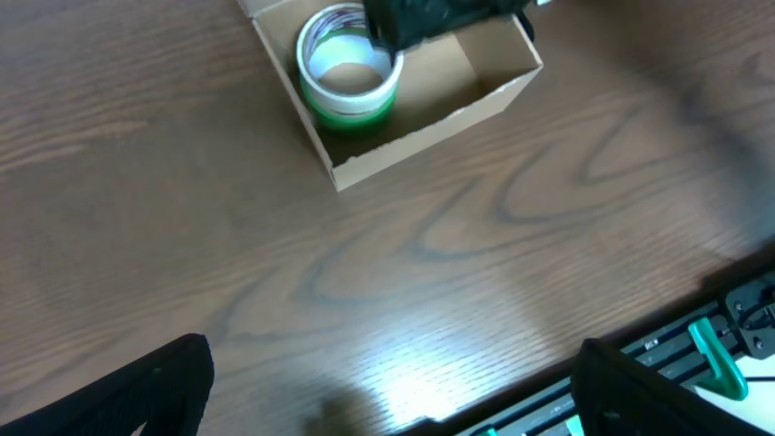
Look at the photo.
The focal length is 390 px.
**The whitish tape roll sits on which side of the fingers, left or right?**
Left

**The box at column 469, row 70 sits on which side of the fingers, left or right?**
Right

**How far must you still advance to be level with the whitish tape roll?**
331 millimeters

**What is the projected distance from the fingertips to the box along the approach direction?**
369 millimeters

